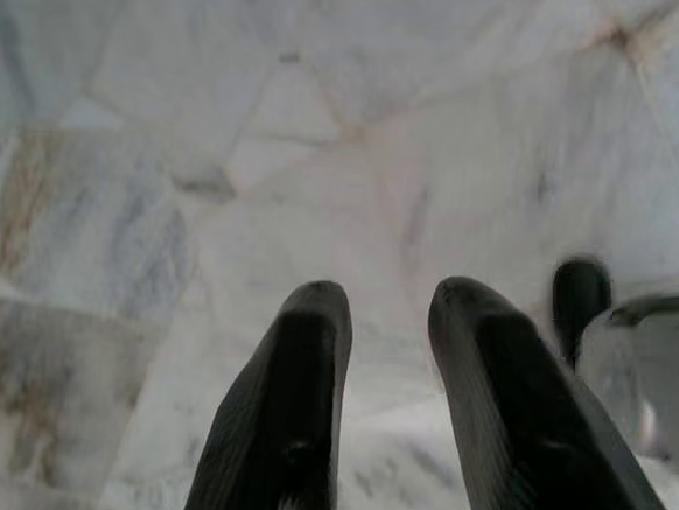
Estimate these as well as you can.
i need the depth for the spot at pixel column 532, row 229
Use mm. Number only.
631
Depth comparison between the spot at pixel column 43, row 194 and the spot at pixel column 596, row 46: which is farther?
spot at pixel column 43, row 194
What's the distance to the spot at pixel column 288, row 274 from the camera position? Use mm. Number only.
738
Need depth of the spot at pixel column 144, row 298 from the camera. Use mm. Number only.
837
